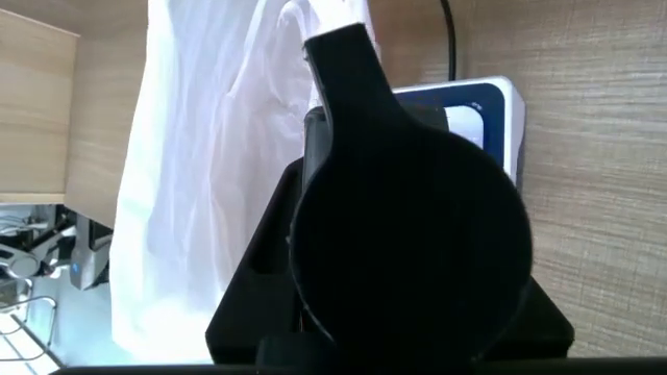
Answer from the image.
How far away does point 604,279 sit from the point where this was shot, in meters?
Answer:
0.213 meters.
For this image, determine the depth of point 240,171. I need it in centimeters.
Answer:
37.7 centimeters.
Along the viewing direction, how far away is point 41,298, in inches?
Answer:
96.9 inches.
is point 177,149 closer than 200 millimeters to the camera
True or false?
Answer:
False.
